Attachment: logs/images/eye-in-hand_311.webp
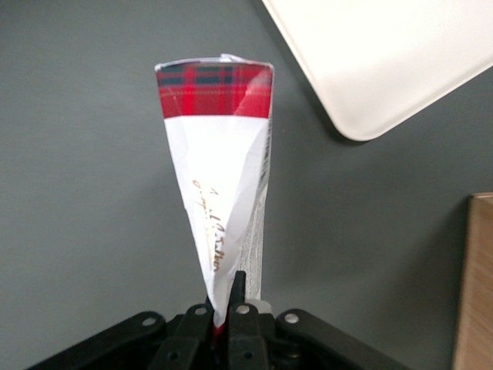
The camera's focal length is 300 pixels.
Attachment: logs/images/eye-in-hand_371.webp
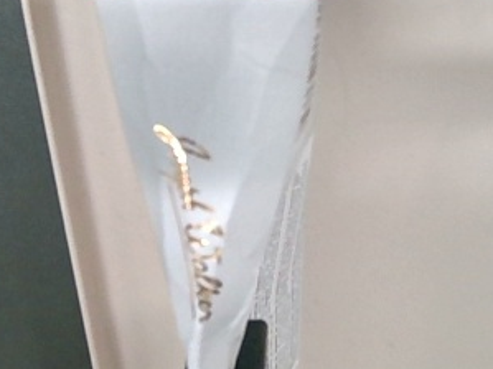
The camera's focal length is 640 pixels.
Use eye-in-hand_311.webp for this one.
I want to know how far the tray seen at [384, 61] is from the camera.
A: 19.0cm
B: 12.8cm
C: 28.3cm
C

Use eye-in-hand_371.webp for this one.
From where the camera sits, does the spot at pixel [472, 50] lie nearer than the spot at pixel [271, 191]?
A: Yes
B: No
B

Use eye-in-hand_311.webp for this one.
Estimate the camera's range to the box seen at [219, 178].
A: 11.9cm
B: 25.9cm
A

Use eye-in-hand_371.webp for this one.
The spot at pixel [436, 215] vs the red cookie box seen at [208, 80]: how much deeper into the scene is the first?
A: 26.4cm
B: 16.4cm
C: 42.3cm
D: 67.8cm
B

